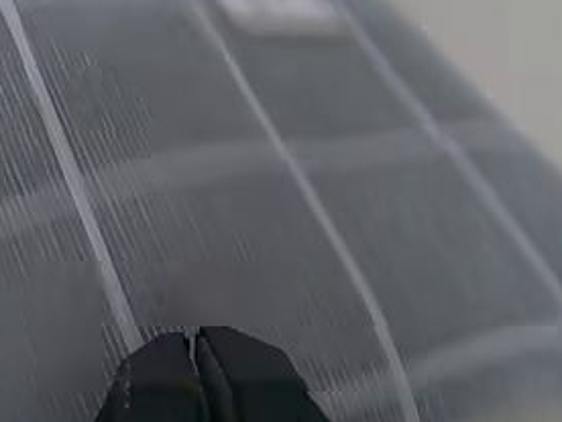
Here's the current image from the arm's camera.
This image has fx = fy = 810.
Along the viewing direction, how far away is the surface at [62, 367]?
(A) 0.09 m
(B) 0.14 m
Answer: (A)
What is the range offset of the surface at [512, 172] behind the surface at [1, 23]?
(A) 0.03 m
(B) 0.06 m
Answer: (A)
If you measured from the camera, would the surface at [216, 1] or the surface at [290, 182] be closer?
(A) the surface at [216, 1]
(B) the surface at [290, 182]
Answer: (B)
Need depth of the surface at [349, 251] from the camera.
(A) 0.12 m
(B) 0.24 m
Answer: (A)
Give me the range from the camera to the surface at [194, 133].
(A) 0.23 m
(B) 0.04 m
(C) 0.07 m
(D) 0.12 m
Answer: (D)
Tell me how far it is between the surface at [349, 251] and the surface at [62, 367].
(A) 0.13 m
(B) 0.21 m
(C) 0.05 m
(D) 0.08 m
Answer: (C)
